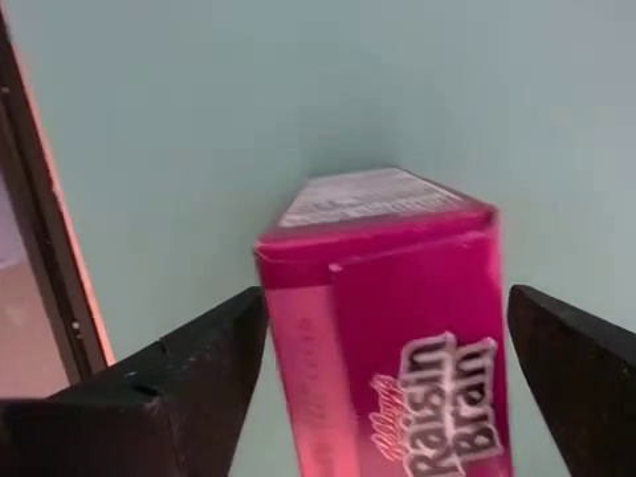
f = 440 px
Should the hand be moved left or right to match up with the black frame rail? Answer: Should be left.
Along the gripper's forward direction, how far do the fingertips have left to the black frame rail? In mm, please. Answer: 90 mm along the approach axis.
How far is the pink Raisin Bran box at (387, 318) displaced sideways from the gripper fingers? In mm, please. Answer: For the pink Raisin Bran box: 7 mm to the left.
